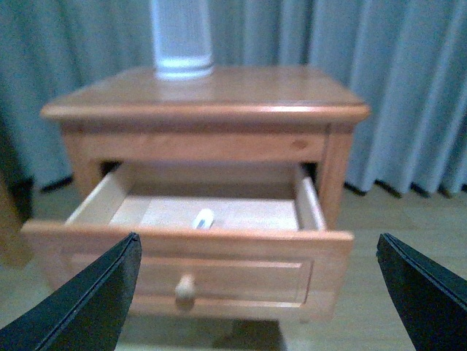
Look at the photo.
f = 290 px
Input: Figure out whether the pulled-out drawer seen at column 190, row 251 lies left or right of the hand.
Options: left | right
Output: left
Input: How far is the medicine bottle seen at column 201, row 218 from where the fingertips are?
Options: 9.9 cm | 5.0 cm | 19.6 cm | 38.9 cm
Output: 38.9 cm
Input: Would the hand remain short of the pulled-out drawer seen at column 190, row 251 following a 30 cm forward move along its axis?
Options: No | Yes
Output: No
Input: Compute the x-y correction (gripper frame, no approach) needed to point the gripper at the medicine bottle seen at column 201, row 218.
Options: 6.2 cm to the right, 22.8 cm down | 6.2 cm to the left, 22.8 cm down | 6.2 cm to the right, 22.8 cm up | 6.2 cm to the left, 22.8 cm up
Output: 6.2 cm to the left, 22.8 cm down
